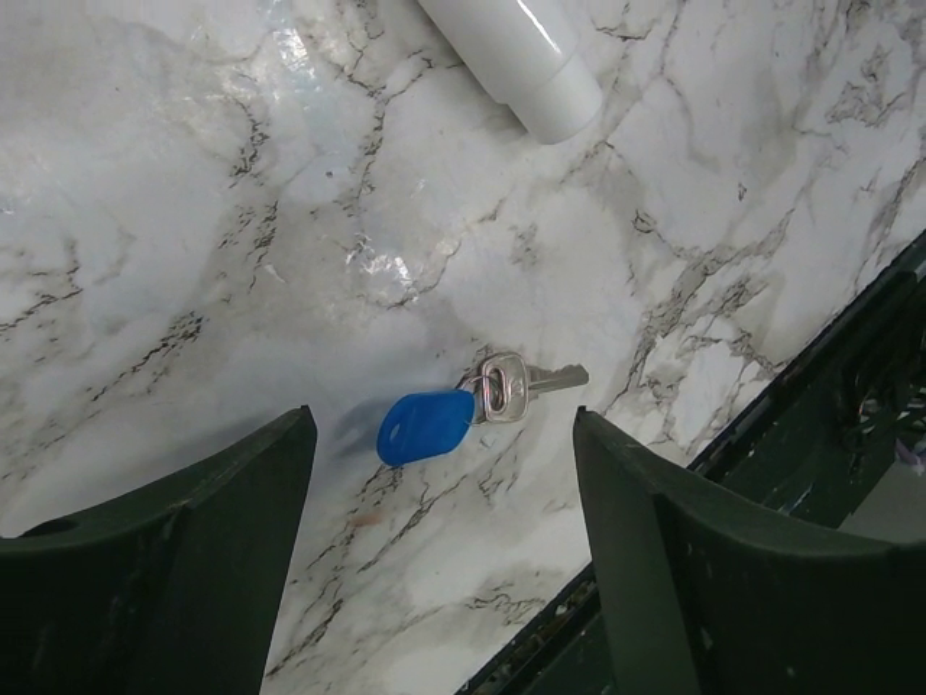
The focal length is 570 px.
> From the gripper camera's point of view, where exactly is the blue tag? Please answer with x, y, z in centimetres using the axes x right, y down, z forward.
(-1.2, 2.1, 17.0)
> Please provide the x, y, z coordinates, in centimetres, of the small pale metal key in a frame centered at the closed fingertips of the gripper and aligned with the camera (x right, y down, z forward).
(2.3, -0.8, 5.6)
